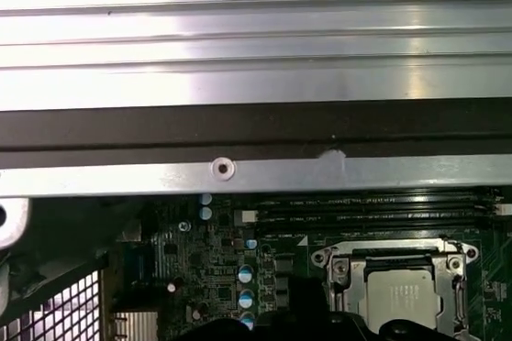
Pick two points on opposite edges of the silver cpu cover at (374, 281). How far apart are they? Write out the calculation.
Actual size ~ 8.5 cm
Endpoints: (324, 278), (465, 288)
Size in the image = sqrt((465 - 324)**2 + (288 - 278)**2) = 141 px
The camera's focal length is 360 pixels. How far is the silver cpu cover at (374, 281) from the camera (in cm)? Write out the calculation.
Depth = focal length * actual size / size in the image = 360 * 8.5 / 141 = 21.7 cm
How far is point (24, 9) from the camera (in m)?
0.244
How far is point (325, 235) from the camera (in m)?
0.222
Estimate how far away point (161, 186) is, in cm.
7.6
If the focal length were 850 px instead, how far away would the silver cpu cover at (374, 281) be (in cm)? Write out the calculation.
Depth = focal length * actual size / size in the image = 850 * 8.5 / 141 = 51.2 cm
